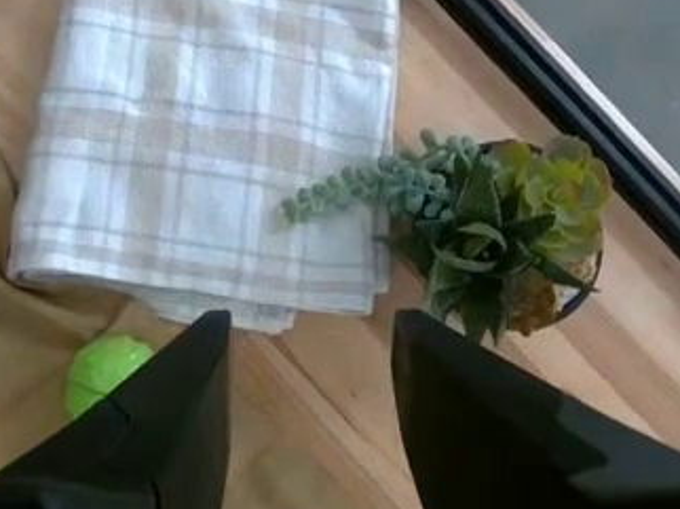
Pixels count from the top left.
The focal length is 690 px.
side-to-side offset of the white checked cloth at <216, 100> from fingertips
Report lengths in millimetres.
left: 32 millimetres
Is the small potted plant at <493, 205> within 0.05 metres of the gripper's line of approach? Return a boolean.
false
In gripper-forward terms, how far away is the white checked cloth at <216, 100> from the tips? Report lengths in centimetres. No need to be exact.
29 centimetres
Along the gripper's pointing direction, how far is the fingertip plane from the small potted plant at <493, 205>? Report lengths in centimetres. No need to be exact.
21 centimetres
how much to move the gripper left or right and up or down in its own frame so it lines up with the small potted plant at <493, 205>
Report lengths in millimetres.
right: 104 millimetres and down: 54 millimetres
